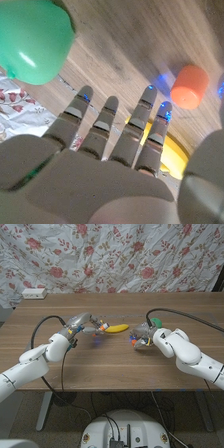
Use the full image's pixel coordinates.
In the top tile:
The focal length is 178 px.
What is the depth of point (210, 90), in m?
0.164
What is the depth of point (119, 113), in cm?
29.7
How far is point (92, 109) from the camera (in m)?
0.348
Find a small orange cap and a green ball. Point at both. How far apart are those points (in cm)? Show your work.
Small orange cap: at (188, 87), depth ~ 14.2 cm
Green ball: at (28, 38), depth ~ 14.8 cm
Gap in the image plane ~ 13.6 cm
Depth gap = 14.8 - 14.2 = 0.6 cm
Distance = sqrt(gap in the image plane**2 + depth gap**2) = sqrt(13.6**2 + 0.6**2) = 13.6 cm
